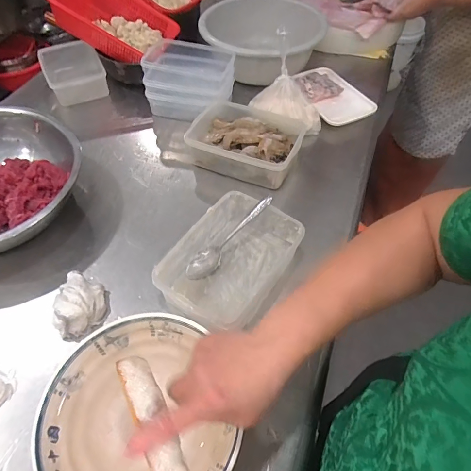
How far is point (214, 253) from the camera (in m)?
0.571
